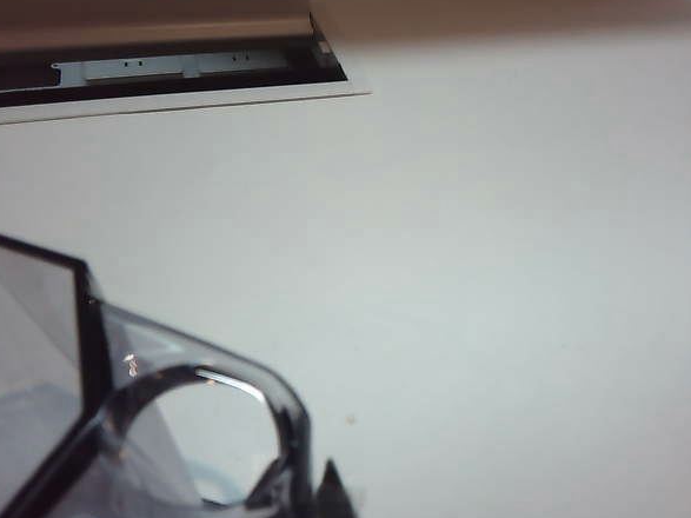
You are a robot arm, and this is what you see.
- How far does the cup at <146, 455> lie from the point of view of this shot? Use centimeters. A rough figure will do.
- Around 18 cm.
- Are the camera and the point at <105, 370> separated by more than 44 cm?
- No.
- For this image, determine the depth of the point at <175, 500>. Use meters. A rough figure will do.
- Roughly 0.17 m from the viewpoint.
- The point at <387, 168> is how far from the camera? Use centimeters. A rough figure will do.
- Close to 29 cm.
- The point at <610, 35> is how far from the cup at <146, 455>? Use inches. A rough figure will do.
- Roughly 18 in.
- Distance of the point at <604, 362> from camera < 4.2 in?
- No.
